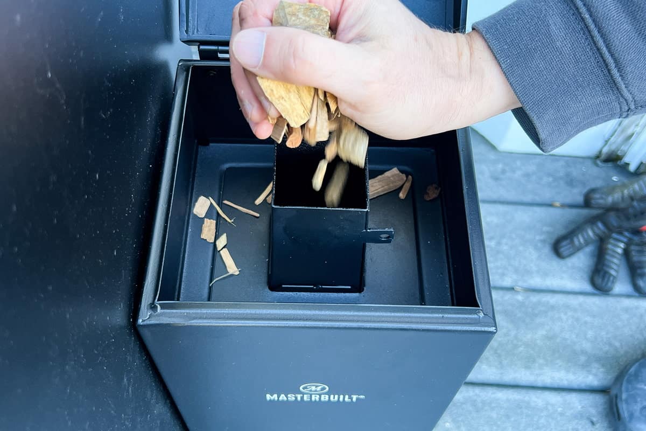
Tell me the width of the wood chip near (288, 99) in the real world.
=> Approx. 1.9 cm
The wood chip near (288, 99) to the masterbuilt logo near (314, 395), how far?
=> Approx. 20.9 cm
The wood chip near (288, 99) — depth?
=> Approx. 47.0 cm
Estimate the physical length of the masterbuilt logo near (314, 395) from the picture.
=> Approx. 6.7 cm
